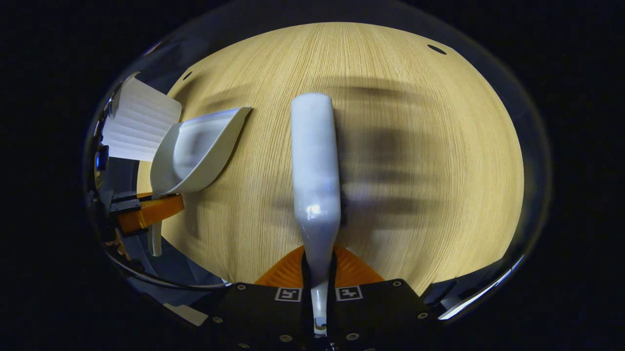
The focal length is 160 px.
- farther from lens, the surface at [409, 77] or the surface at [261, 285]: the surface at [409, 77]
- depth of the surface at [349, 165]: 14.2 centimeters
- distance camera to the surface at [271, 259]: 15.2 centimeters
- range to the surface at [375, 157]: 13.8 centimeters
- the surface at [413, 101] depth from viewpoint: 13.1 centimeters
- camera depth of the surface at [274, 184]: 15.5 centimeters
- the surface at [413, 101] distance from the surface at [261, 285]: 24.0 centimeters
